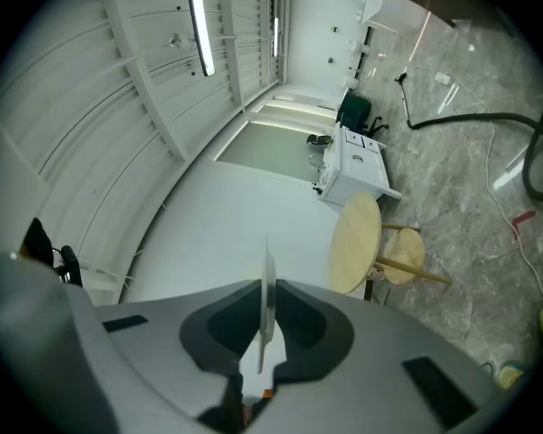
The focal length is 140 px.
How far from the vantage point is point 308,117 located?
2810 millimetres

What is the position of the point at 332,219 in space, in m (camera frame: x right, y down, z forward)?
(0.700, 0.032, 1.486)

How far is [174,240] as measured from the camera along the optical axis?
1.414 meters

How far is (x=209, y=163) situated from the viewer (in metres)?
1.936

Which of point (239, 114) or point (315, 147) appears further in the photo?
point (239, 114)

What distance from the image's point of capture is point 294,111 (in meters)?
2.934

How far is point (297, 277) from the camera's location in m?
1.232

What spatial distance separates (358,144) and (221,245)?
204.3 centimetres

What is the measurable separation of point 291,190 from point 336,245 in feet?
3.178

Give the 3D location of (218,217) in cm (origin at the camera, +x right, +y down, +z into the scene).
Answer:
(-62.8, 0.1, 153.5)

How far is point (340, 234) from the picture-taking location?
0.869 metres

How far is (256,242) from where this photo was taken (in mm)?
1396

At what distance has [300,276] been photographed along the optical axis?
1236 mm

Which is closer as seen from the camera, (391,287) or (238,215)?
(391,287)

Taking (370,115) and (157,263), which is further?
(370,115)

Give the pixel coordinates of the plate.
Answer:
(267, 256)

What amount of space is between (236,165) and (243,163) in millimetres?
279

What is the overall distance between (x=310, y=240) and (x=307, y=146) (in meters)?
1.840
